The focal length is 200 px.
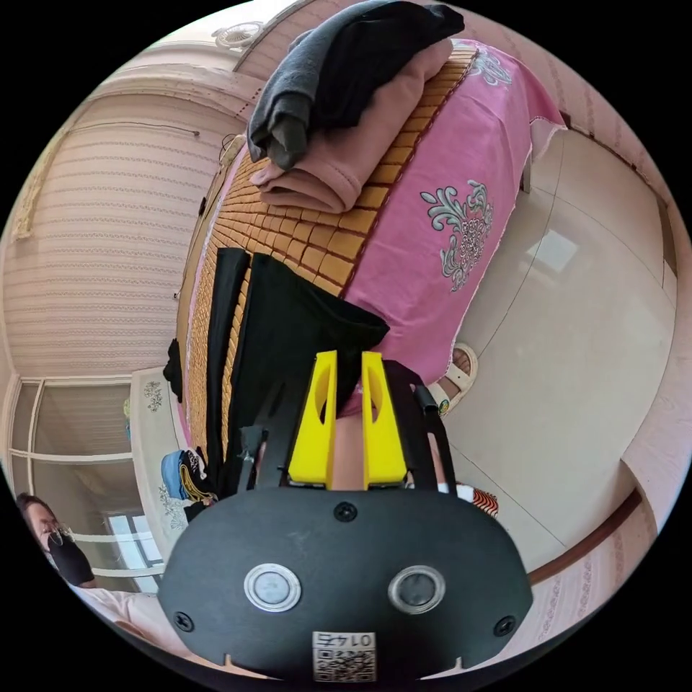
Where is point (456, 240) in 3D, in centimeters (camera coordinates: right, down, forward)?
(9.7, -10.4, 15.3)

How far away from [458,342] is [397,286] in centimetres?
47.3

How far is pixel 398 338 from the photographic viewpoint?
0.608 feet

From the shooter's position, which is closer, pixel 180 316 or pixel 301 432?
pixel 301 432

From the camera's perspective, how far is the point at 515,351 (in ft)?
1.459

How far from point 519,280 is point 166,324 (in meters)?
2.342

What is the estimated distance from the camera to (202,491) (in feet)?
2.268

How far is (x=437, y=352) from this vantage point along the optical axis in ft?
0.946

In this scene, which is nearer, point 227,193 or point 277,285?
point 277,285

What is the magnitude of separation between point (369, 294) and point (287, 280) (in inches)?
3.58

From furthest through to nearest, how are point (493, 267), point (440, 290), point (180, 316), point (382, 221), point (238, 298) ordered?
point (180, 316), point (493, 267), point (238, 298), point (440, 290), point (382, 221)

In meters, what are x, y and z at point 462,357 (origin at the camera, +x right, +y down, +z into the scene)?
(0.307, 0.003, 0.508)

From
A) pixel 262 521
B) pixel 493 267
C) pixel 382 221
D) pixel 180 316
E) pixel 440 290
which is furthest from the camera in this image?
pixel 180 316

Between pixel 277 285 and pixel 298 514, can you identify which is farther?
pixel 277 285

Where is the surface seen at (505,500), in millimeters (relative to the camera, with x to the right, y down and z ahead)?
(474, 438, 416)

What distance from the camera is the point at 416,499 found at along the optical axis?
0.046 metres

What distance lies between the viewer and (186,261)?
4.018 feet

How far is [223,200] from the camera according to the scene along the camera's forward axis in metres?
0.531

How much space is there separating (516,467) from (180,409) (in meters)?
2.136

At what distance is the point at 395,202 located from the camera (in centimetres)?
13.0

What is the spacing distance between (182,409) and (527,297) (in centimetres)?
220.0

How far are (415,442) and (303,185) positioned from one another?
0.194 metres

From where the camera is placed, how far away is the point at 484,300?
494 mm
